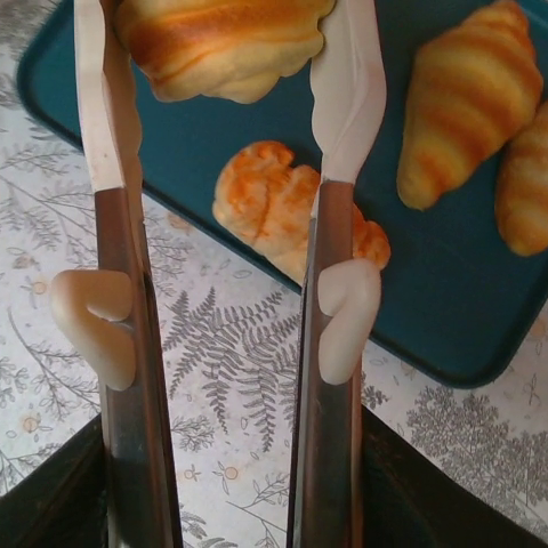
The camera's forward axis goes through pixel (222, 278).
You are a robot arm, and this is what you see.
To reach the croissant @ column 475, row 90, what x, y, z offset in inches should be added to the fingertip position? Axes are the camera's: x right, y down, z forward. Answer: (5.9, -5.7, 6.6)
